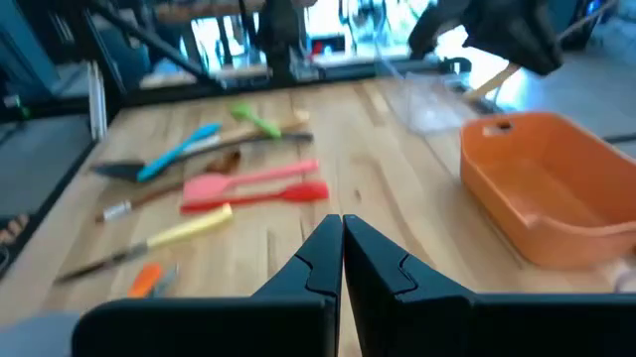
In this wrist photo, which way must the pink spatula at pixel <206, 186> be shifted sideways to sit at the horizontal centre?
right
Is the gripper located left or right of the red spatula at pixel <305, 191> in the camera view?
right
